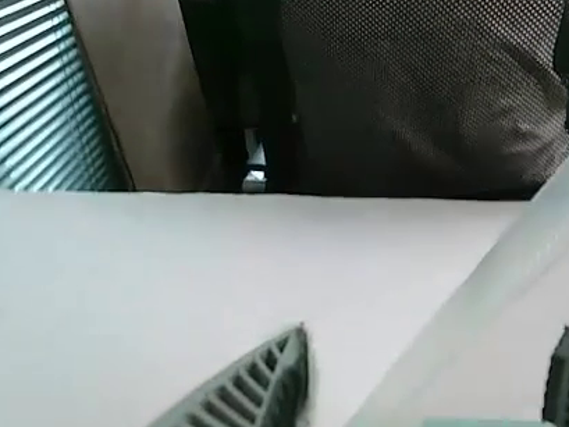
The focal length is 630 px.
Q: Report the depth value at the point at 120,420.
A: 28.7 centimeters
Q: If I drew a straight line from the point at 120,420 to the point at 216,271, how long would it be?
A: 10.1 centimeters
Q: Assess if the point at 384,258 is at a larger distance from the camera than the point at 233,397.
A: yes
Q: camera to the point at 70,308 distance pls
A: 34.0 centimeters
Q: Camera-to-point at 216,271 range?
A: 36.2 centimeters
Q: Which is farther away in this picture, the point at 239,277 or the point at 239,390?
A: the point at 239,277
